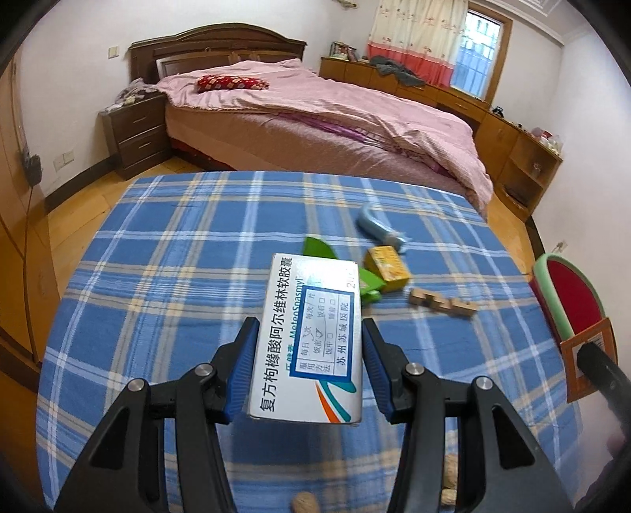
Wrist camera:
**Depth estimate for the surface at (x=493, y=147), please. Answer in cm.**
197.1 cm

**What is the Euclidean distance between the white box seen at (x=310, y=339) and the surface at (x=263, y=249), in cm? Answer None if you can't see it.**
12.9 cm

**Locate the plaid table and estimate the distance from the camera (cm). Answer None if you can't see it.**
(x=178, y=284), 18.0 cm

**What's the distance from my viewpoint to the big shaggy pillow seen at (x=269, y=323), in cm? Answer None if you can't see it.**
None

